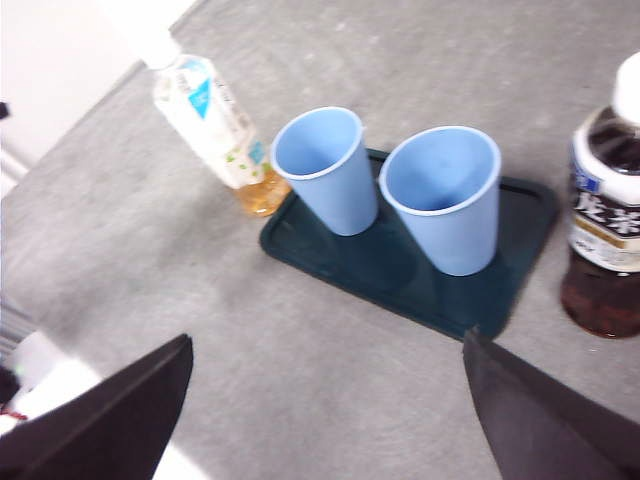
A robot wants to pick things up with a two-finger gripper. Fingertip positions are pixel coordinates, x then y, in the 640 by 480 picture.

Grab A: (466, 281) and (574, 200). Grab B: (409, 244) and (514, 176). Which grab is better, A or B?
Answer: B

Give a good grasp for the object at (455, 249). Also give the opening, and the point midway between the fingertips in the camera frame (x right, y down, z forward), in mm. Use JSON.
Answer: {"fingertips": [[386, 202], [507, 178]], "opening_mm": 90, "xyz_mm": [89, -36, 344]}

